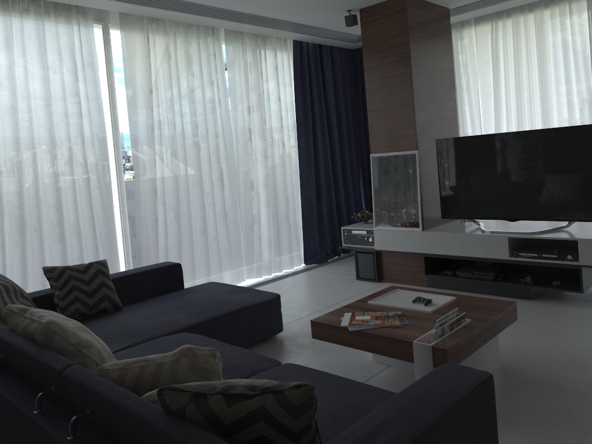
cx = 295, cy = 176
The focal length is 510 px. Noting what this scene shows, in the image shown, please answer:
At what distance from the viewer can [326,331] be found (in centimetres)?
270

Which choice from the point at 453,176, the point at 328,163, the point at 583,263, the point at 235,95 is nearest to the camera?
the point at 583,263

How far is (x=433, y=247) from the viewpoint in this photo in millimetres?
4344

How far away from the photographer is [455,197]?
438 cm

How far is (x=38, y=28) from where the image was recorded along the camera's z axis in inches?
151

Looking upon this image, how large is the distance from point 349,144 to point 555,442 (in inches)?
185

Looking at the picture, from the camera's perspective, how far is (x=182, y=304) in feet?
10.9

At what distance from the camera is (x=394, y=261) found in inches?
185

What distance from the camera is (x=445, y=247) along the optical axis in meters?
4.27

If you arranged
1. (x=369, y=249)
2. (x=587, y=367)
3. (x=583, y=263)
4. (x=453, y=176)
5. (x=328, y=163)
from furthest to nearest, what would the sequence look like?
(x=328, y=163)
(x=369, y=249)
(x=453, y=176)
(x=583, y=263)
(x=587, y=367)

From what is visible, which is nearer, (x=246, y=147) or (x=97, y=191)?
(x=97, y=191)

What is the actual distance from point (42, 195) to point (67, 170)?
26 cm

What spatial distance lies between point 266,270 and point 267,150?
1.27m

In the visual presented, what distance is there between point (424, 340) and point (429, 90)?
2.79 m

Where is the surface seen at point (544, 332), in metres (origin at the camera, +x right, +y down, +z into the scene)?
(1.57, 0.98, 3.21)

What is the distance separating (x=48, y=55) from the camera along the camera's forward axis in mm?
3947

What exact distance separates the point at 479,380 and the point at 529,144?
2814 millimetres

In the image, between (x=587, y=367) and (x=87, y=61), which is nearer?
(x=587, y=367)

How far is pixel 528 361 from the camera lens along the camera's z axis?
2820mm

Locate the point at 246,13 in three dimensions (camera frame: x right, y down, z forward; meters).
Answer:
(-0.44, -1.46, 4.55)

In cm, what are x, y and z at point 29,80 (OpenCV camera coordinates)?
(-199, -71, 380)

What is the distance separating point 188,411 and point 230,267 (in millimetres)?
3800

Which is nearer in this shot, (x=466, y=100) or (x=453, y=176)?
(x=453, y=176)
